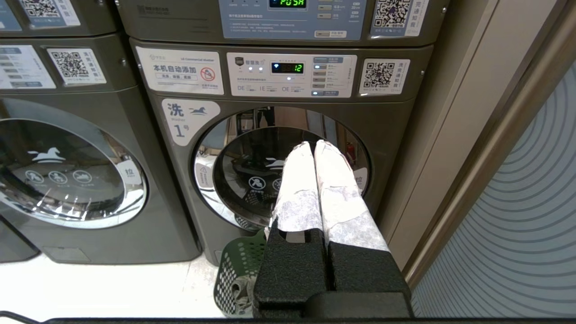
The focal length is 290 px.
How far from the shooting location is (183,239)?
1.184 meters

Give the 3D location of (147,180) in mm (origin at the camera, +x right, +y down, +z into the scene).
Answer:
(-449, 57, 936)

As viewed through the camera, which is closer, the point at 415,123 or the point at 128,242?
the point at 415,123

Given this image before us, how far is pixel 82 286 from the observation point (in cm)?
121.2

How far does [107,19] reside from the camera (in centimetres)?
62.2

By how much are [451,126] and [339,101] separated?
287 mm

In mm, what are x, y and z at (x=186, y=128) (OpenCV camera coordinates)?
(-266, -89, 765)

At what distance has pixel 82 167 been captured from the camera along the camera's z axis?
2.932 feet

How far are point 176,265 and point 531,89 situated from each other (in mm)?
1347

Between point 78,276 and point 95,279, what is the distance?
0.251 feet

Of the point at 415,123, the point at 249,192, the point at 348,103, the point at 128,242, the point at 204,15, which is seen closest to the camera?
the point at 204,15

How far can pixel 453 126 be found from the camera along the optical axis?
71.8 cm

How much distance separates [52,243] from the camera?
45.37 inches

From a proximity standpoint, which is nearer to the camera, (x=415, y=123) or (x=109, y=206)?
(x=415, y=123)

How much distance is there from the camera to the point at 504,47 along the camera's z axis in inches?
22.76

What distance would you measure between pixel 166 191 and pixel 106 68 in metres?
0.444

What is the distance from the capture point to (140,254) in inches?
48.14

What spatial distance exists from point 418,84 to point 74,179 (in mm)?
1037

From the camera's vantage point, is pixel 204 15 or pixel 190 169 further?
pixel 190 169

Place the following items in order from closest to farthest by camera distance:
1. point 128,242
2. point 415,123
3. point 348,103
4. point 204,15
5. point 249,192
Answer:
point 204,15 < point 348,103 < point 415,123 < point 249,192 < point 128,242

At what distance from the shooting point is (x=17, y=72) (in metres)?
0.664

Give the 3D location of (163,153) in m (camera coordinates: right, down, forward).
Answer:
(-0.384, -0.030, 0.902)

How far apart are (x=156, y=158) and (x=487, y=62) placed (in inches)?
34.88
